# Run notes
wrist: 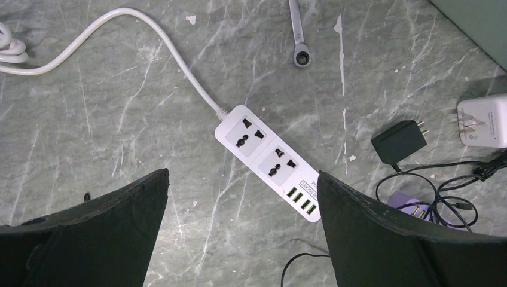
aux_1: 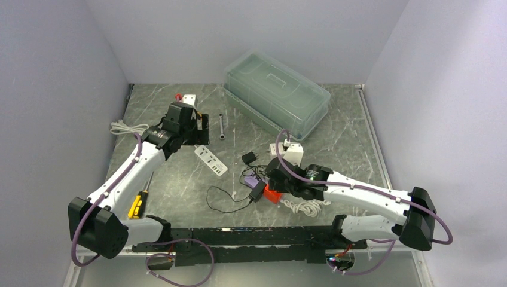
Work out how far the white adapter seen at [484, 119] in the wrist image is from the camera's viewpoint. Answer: approx. 29.0 centimetres
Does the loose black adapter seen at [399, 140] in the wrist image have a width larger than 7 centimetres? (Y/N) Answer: N
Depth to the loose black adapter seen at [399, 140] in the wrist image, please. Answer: approx. 30.0 centimetres
